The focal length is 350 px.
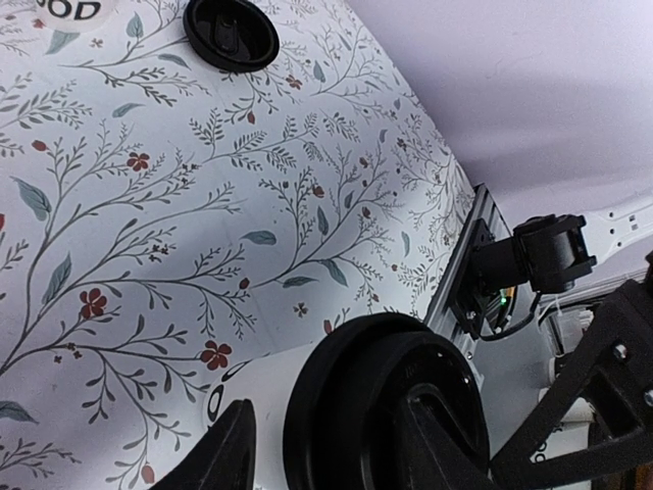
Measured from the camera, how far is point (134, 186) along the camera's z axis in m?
0.180

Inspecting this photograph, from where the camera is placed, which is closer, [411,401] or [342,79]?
[411,401]

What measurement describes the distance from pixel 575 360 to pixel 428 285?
0.823 ft

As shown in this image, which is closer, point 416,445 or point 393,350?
point 416,445

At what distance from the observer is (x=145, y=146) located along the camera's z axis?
0.627 feet

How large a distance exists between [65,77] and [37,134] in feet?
0.153

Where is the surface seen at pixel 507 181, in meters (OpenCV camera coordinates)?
(0.330, -0.105, 0.560)

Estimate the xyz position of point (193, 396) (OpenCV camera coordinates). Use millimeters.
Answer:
(-70, 84, 165)

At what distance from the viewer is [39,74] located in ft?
0.489

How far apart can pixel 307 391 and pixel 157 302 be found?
118mm

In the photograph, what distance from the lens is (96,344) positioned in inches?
5.56

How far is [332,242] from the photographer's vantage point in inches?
10.74

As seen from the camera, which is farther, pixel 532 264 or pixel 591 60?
pixel 591 60

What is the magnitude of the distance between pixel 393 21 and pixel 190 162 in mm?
478

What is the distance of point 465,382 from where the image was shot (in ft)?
0.352

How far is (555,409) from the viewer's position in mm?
93

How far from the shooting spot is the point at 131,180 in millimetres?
179
